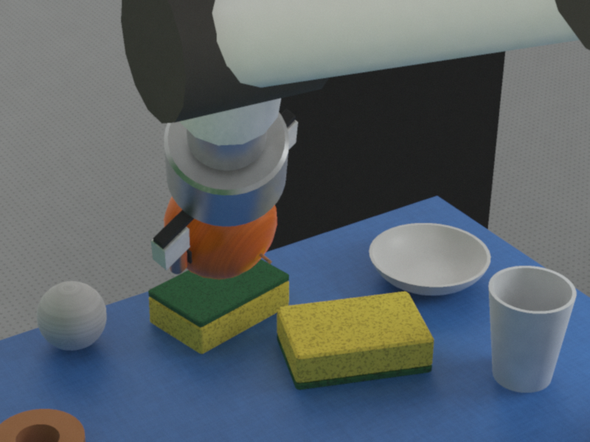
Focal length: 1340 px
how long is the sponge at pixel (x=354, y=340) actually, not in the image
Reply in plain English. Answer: Looks like 12.0 cm.
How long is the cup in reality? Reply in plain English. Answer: I make the cup about 10.0 cm.
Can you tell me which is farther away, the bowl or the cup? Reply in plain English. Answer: I'd go with the bowl.
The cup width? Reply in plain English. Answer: 5.8 cm or so.
